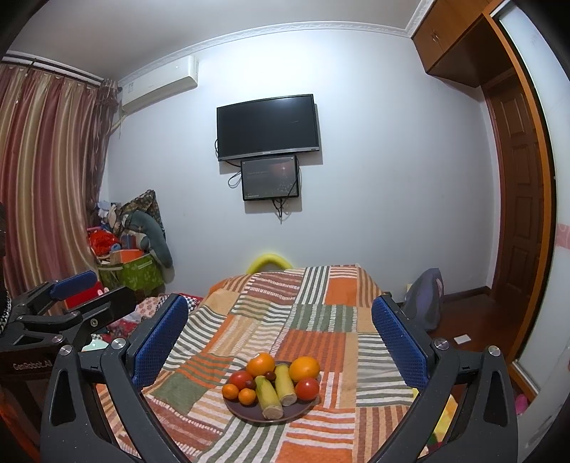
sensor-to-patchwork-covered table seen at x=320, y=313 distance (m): 0.67
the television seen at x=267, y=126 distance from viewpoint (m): 1.39
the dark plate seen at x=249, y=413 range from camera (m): 0.31
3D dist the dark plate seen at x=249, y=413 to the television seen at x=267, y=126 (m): 1.54
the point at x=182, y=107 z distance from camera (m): 1.51
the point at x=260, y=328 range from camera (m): 0.63
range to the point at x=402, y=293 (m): 1.54
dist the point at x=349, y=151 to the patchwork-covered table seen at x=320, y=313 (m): 1.19
